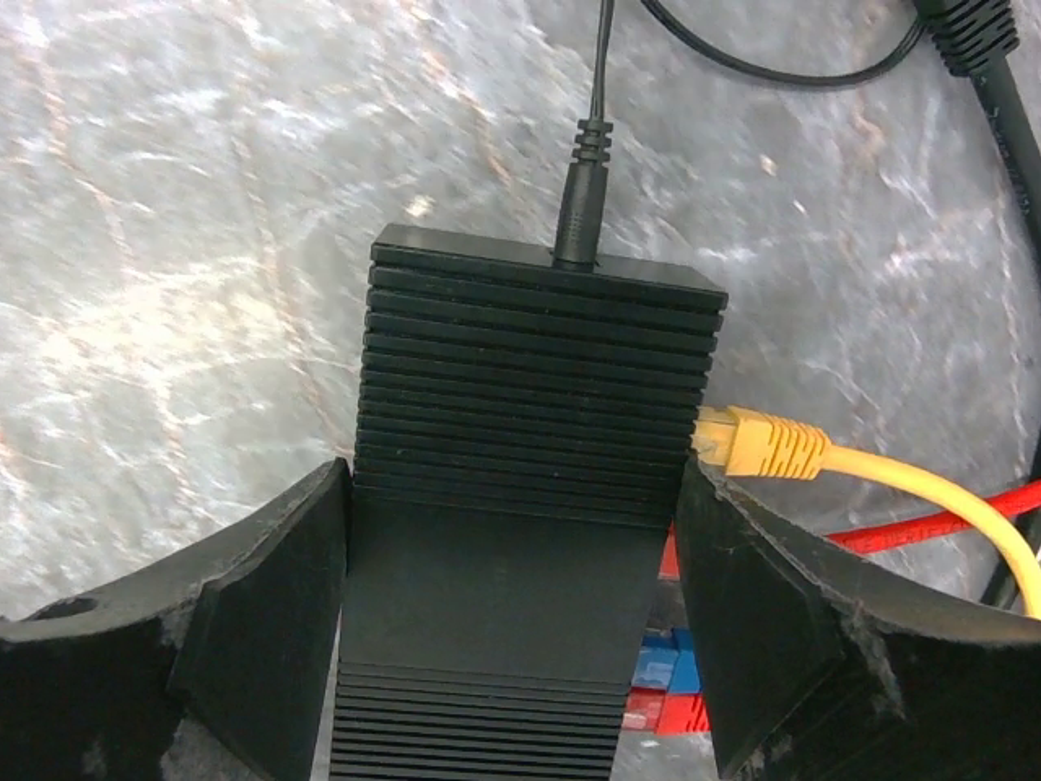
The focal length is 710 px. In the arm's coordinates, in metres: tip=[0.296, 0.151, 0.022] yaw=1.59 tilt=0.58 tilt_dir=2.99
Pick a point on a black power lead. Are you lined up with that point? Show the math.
Black power lead: pixel (966, 41)
Spot straight below the gripper: (512, 471)
Gap right in the image: about 0.092 m
Gap up in the image: about 0.085 m
Image right, in the arm's axes = (cos(yaw), sin(yaw)) = (cos(1.59), sin(1.59)) = (-0.019, 1.000)
Image up, in the arm's axes = (-sin(yaw), cos(yaw)) = (-1.000, -0.019)
Move = gap right * image right + gap up * image up = 0.092 * (-0.019, 1.000) + 0.085 * (-1.000, -0.019) = (-0.087, 0.090) m
Goal = tip + move = (0.296, 0.151) + (-0.087, 0.090) = (0.209, 0.241) m
Distance to move = sqrt((-0.087)^2 + 0.090^2) = 0.125 m
Lined up (within 0.02 m)? 0.125 >= 0.02, so no
